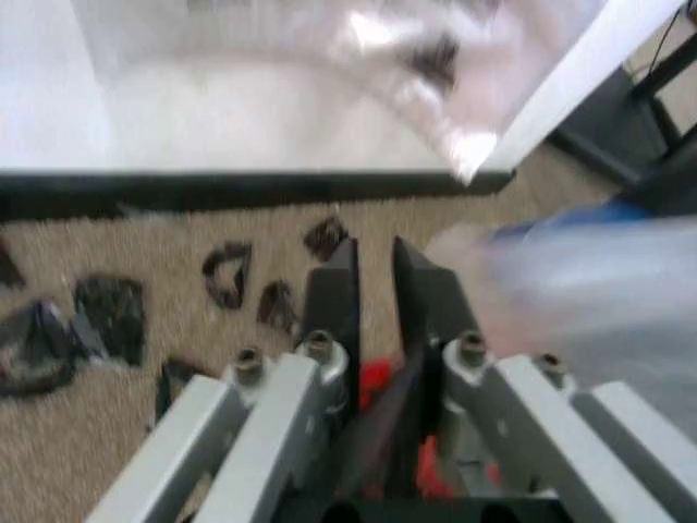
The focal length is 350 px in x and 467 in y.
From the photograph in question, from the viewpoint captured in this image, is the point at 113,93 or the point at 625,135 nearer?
the point at 113,93

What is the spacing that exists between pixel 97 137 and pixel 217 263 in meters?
0.145

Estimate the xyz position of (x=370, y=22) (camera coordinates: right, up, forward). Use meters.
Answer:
(0.019, 0.140, 0.273)

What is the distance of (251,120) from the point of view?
0.337 metres

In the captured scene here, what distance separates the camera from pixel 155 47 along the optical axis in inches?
8.62

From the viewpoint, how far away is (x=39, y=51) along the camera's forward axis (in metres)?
0.226

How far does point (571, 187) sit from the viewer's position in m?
0.883

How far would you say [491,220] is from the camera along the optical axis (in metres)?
0.673

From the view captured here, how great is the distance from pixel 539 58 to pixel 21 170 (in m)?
0.411

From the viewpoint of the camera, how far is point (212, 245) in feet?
1.311

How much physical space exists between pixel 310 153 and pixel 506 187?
0.497 metres

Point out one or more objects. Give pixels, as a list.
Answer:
- bag [566,283]

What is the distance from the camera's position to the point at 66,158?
0.293 metres

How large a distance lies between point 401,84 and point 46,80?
25.9 centimetres

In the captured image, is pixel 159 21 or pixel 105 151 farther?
pixel 105 151

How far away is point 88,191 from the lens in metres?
0.321

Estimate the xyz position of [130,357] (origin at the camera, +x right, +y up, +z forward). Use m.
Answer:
(-0.200, -0.066, 0.325)
